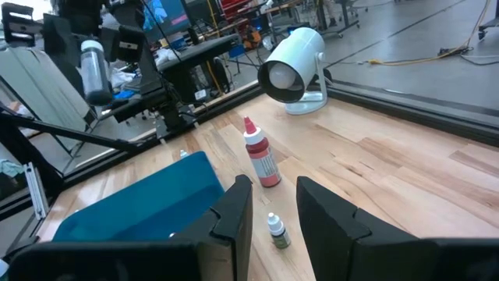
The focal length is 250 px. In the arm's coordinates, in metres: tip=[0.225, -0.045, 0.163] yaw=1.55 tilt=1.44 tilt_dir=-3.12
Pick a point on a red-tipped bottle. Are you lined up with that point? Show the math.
Red-tipped bottle: at (259, 148)
Spot straight below the gripper: below the picture
Gap right in the picture ≈ -0.033 m
Gap up in the picture ≈ 0.233 m
Picture right, in the arm's axes = (cos(yaw), sin(yaw)) = (cos(1.55), sin(1.55)) = (0.021, 1.000)
Picture up, in the arm's axes = (-sin(yaw), cos(yaw)) = (-1.000, 0.021)
Move = gap right × picture right + gap up × picture up = -0.033 × (0.021, 1.000) + 0.233 × (-1.000, 0.021) = (-0.234, -0.028) m
Target = tip + move = (0.225, -0.045) + (-0.234, -0.028) = (-0.009, -0.073) m
Distance to move = √((-0.234)² + (-0.028)²) = 0.236 m
Lined up (within 0.02 m)? 0.236 ≥ 0.02, so no
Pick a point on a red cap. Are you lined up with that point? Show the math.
Red cap: at (250, 126)
Spot straight below the gripper: below the picture
Gap right in the picture ≈ -0.035 m
Gap up in the picture ≈ 0.246 m
Picture right, in the arm's axes = (cos(yaw), sin(yaw)) = (cos(1.55), sin(1.55)) = (0.021, 1.000)
Picture up, in the arm's axes = (-sin(yaw), cos(yaw)) = (-1.000, 0.021)
Move = gap right × picture right + gap up × picture up = -0.035 × (0.021, 1.000) + 0.246 × (-1.000, 0.021) = (-0.247, -0.030) m
Target = tip + move = (0.225, -0.045) + (-0.247, -0.030) = (-0.022, -0.075) m
Distance to move = √((-0.247)² + (-0.030)²) = 0.249 m
Lined up (within 0.02 m)? 0.249 ≥ 0.02, so no
